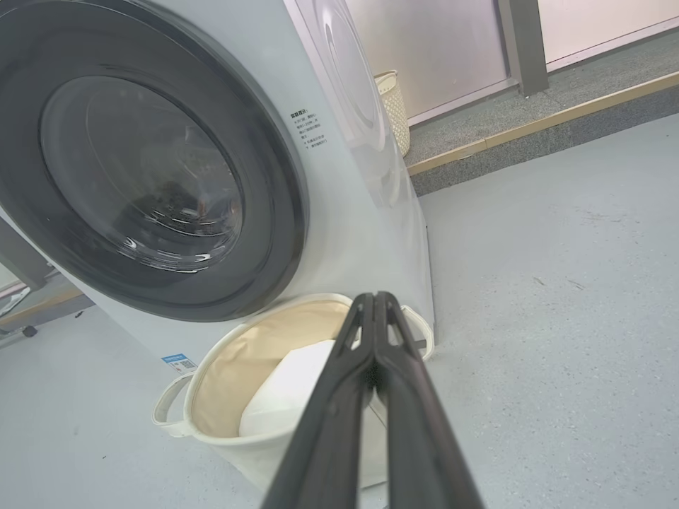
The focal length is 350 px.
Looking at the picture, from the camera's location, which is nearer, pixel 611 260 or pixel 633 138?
pixel 611 260

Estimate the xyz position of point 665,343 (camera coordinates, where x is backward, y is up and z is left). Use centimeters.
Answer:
(-48.3, -14.0, -50.6)

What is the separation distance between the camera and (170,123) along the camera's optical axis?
505 mm

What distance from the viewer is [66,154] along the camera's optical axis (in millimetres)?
562

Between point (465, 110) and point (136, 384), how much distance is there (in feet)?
4.822

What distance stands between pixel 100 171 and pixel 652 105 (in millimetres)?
1364

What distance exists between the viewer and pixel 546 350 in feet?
1.868

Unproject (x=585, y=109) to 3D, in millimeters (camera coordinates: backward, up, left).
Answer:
(-951, 430, -722)

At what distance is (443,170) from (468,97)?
38.2 centimetres

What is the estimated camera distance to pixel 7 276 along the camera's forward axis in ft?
7.270

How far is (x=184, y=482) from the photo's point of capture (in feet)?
2.358

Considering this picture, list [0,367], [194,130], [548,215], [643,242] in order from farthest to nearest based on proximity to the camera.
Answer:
[0,367]
[548,215]
[643,242]
[194,130]

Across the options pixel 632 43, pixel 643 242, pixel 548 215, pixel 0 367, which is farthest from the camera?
pixel 0 367

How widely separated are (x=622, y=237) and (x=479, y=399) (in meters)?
0.478

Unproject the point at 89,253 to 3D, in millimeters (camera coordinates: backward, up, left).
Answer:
(-624, 1, 421)

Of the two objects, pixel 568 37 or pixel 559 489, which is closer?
pixel 559 489

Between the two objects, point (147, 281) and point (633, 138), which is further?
point (633, 138)

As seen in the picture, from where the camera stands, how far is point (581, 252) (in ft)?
2.293

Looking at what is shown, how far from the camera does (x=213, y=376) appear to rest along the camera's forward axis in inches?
24.16

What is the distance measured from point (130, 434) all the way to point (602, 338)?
1.090 m

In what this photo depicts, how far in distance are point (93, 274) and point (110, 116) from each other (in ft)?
0.900

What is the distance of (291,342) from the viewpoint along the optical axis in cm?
68.1

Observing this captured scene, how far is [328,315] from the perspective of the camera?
636 mm
